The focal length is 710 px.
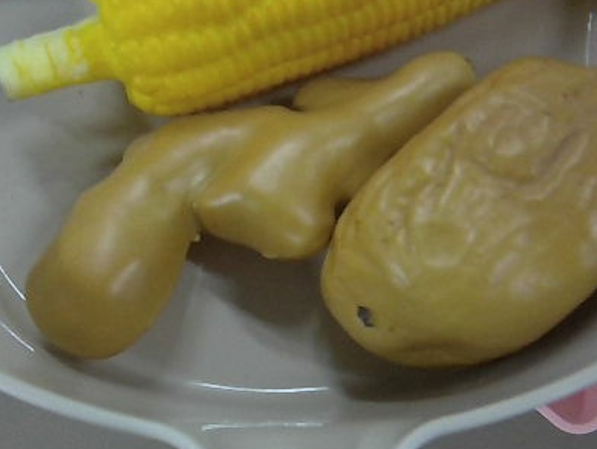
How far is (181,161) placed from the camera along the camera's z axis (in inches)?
6.68

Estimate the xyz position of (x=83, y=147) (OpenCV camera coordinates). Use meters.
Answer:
(-0.060, -0.021, 0.196)

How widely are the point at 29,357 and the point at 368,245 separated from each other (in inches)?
3.21

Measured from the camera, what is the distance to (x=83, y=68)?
0.579 ft

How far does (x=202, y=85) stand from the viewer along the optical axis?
17.4 centimetres

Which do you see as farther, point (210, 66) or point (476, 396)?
point (210, 66)

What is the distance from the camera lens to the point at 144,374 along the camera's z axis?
0.577ft

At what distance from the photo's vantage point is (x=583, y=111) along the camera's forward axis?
158mm

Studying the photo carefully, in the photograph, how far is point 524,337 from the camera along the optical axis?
15.1 centimetres

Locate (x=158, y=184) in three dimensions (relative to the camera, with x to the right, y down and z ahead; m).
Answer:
(-0.033, -0.009, 0.168)

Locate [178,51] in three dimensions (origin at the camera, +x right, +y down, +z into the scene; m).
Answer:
(-0.028, -0.041, 0.170)

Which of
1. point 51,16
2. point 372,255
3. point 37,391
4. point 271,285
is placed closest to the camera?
point 37,391

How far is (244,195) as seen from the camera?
0.541 feet

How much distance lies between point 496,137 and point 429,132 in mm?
14

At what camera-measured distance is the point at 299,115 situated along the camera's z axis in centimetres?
17.3

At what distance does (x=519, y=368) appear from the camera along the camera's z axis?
153mm

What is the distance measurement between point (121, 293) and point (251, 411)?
0.041 metres

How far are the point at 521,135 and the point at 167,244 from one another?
0.269 feet

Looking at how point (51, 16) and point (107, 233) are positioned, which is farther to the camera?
point (51, 16)

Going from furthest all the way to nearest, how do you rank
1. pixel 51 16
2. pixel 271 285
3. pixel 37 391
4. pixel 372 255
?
pixel 51 16 → pixel 271 285 → pixel 372 255 → pixel 37 391

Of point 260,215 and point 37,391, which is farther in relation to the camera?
point 260,215

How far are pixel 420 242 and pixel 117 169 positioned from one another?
0.075 meters

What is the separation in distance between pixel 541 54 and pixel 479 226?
8.2 cm
